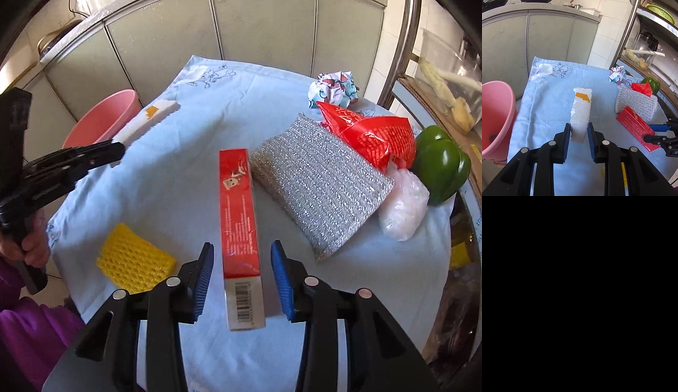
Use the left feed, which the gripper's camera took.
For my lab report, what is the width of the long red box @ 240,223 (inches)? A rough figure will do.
1 inch
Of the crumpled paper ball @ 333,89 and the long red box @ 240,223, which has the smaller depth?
The long red box
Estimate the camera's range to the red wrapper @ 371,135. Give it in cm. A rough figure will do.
11 centimeters
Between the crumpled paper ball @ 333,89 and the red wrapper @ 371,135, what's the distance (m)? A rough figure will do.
0.11 meters
